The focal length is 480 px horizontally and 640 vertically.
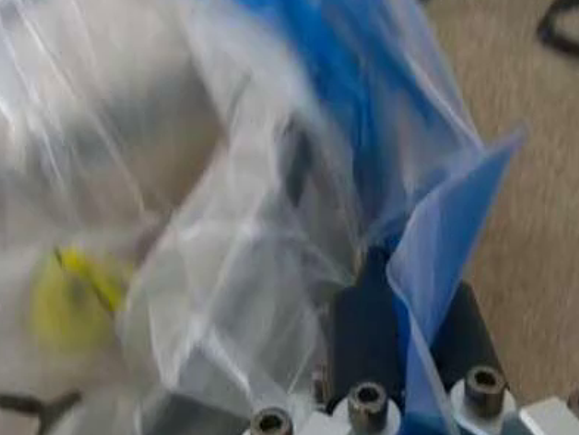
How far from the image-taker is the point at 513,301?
0.330m

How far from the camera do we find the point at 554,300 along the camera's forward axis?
1.039 ft

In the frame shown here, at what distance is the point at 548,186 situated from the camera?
1.153ft

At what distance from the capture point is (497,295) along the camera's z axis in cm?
33.8

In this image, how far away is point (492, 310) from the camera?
336 millimetres

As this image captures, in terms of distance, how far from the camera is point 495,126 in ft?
1.302

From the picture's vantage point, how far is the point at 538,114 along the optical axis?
0.380m
